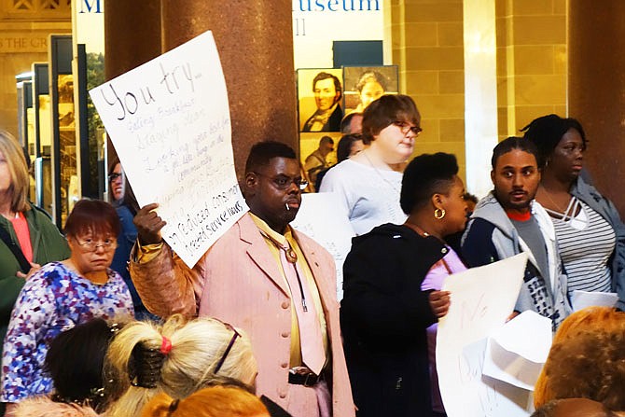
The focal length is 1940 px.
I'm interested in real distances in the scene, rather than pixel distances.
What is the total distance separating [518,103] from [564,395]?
15396mm

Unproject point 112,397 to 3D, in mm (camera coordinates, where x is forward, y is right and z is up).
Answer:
(5135, -529, -500)

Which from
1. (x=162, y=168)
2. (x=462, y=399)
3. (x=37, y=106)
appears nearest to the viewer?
(x=162, y=168)

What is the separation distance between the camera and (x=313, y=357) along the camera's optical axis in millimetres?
6911

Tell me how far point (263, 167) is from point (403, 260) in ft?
2.86

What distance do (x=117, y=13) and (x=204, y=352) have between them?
9048mm

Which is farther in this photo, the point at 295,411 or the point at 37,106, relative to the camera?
the point at 37,106

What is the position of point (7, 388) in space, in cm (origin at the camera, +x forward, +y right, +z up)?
(746, -117, -69)

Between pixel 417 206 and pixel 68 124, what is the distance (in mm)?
13535

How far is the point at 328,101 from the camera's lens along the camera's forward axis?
19815mm

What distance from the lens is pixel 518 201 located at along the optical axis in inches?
342

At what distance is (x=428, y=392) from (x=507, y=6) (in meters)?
13.1

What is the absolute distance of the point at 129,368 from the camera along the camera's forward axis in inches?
204

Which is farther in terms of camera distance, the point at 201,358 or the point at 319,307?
the point at 319,307

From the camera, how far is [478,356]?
24.4 feet

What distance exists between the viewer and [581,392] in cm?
504

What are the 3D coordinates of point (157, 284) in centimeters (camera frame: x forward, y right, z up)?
(628, -50, -25)

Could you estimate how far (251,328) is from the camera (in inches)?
267

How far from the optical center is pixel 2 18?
4104cm

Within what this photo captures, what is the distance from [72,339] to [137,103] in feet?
3.19

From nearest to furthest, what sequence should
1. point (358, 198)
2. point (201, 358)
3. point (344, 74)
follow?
point (201, 358)
point (358, 198)
point (344, 74)

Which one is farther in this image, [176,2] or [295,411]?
[176,2]

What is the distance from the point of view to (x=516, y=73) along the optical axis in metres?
20.3
